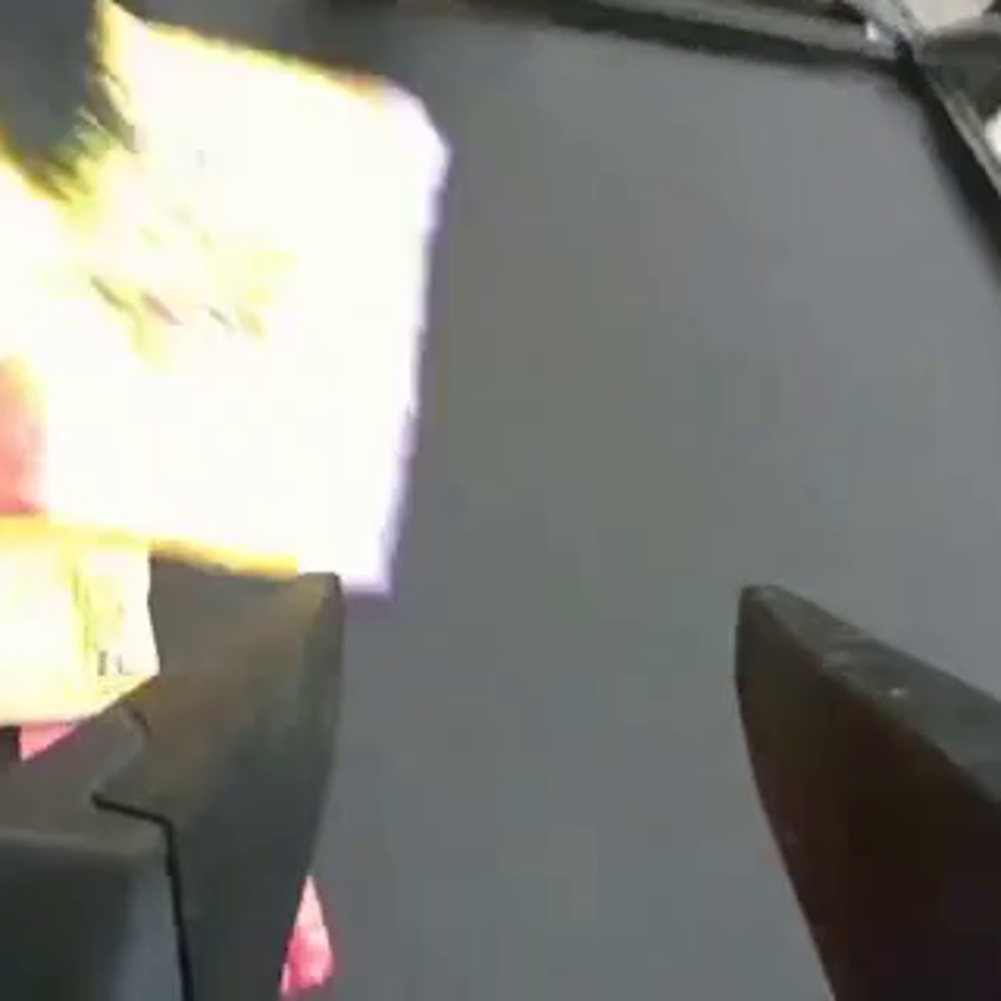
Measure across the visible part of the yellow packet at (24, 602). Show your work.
Actual size: about 6.1 cm
Edge pixels: (17, 520), (36, 719)
Size in the image = sqrt((36 - 17)^2 + (719 - 520)^2) = 200 px
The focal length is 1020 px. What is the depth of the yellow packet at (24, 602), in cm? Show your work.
Distance from the camera = focal length * actual size / size in the image = 1020 * 6.1 / 200 = 31.1 cm
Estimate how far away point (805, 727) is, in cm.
8.7
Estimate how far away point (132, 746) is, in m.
0.069
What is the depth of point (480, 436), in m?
0.399
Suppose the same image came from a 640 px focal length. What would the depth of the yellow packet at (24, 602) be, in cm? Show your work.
Distance from the camera = focal length * actual size / size in the image = 640 * 6.1 / 200 = 19.5 cm
